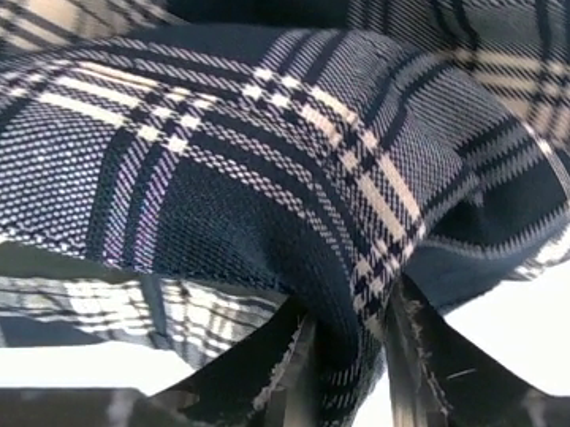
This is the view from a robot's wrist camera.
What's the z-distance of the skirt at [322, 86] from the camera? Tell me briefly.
The range from the camera to the skirt at [322, 86] is 0.144 m.
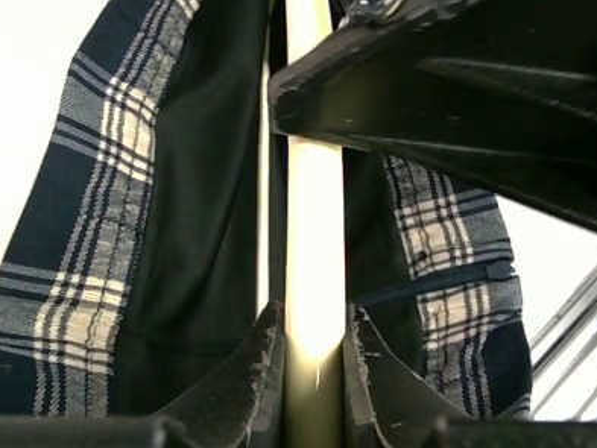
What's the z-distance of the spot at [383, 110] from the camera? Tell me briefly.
The range from the camera to the spot at [383, 110] is 0.133 m.
